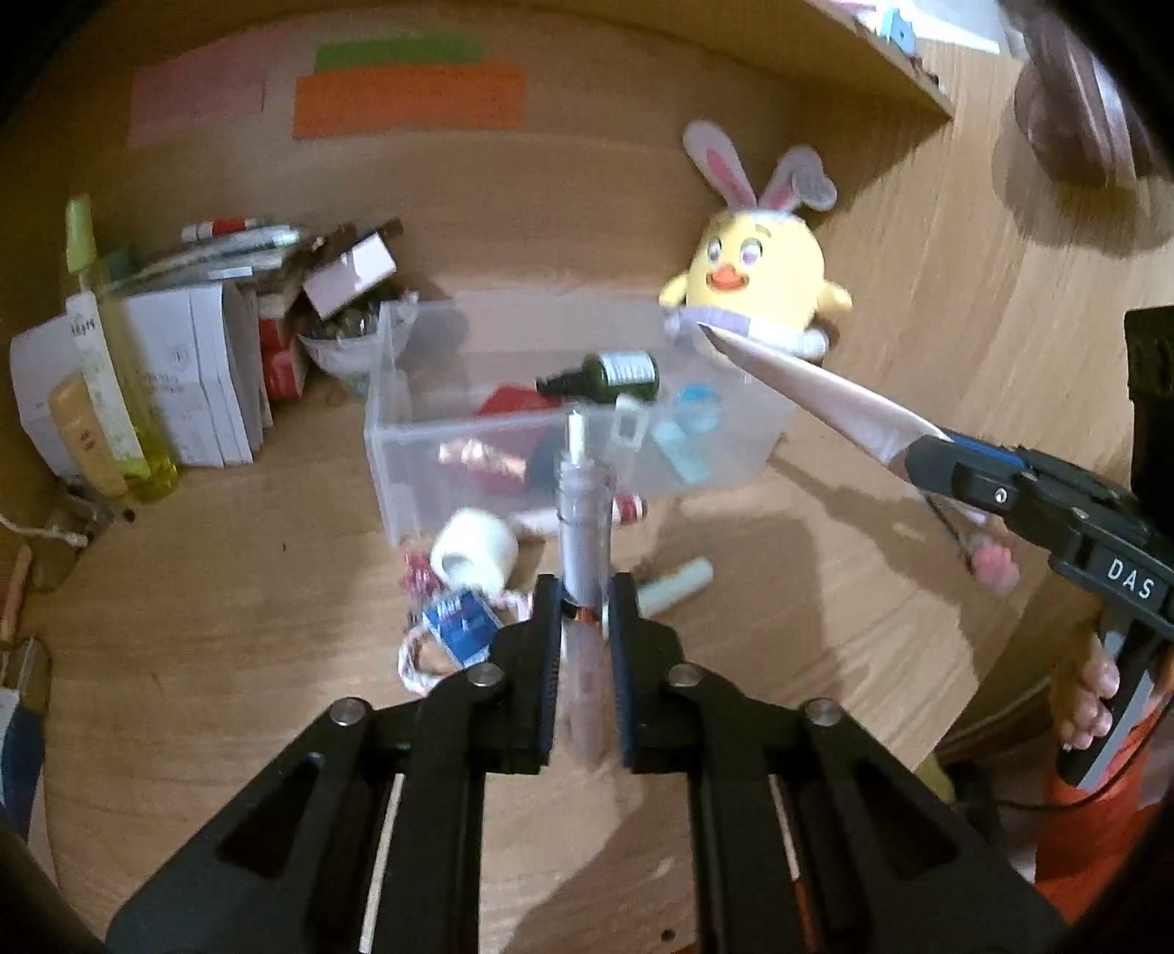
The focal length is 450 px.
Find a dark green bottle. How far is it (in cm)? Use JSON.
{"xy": [605, 376], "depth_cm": 32.8}
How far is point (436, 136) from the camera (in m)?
0.298
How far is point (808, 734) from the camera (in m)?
0.061
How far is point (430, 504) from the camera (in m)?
0.226
